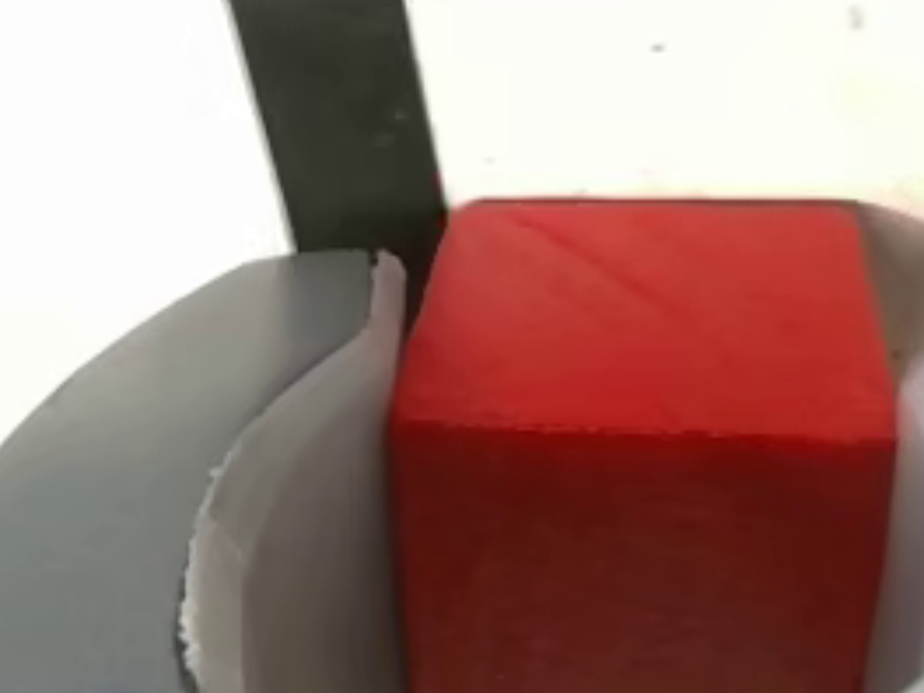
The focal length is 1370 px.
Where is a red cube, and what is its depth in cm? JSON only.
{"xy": [638, 428], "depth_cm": 10.5}
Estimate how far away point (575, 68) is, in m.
0.134
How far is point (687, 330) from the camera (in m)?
0.117
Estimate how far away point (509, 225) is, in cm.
13.6
